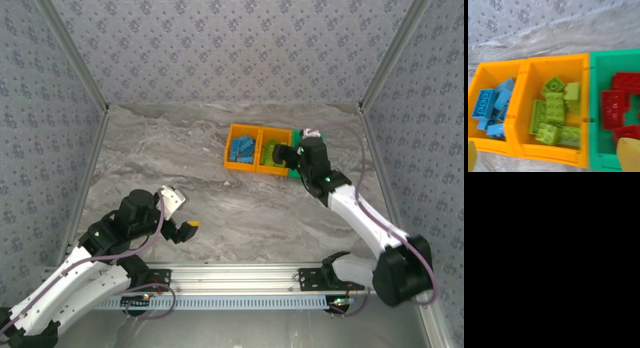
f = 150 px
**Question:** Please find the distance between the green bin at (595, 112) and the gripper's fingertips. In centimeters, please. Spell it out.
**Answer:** thirteen centimetres

